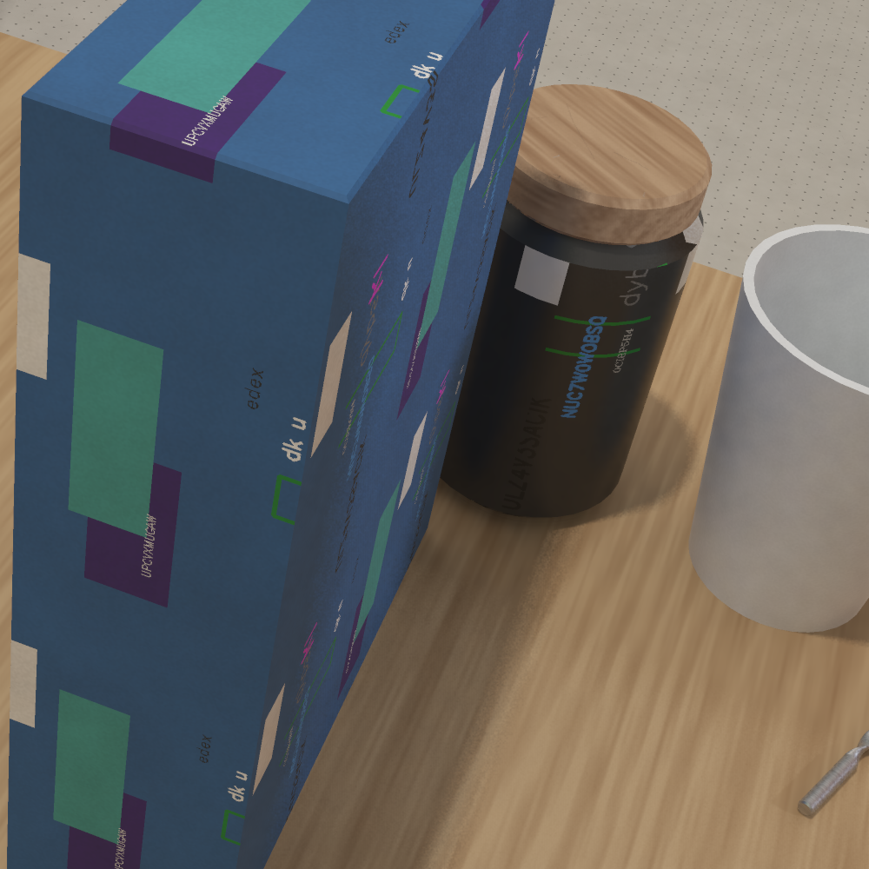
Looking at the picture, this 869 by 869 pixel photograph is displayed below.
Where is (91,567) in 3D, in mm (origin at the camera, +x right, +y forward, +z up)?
(-66, 328, -25)

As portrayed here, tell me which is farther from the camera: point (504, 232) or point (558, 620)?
point (558, 620)

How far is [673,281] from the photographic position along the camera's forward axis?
474 millimetres

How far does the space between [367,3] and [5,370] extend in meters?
0.27

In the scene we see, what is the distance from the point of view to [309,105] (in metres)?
0.28

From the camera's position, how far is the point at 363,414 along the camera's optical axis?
33.6 cm

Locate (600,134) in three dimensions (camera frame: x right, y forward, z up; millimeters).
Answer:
(46, 473, 83)

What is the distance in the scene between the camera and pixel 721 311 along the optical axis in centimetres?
63.0

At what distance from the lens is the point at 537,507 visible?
0.52m

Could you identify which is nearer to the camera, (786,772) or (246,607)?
(246,607)

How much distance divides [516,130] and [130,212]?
160 mm

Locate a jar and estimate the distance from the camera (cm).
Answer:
[576, 301], 46.6 cm

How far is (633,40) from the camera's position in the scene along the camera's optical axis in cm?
233.0

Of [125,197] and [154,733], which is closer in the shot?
[125,197]

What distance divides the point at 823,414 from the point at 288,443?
0.20 meters

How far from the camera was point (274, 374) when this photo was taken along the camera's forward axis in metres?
0.28

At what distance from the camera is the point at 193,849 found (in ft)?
1.23

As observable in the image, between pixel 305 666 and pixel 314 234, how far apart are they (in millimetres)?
136
